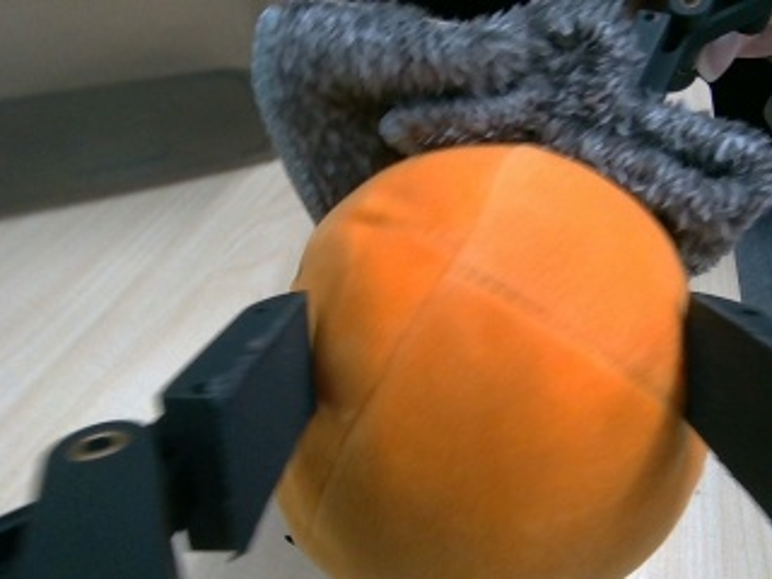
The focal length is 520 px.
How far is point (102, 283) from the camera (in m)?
0.24
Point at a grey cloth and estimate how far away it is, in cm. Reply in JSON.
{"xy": [387, 83], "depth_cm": 12.3}
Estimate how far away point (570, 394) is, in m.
0.08
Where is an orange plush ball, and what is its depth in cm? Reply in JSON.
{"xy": [500, 454], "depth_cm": 8.3}
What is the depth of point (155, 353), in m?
0.22
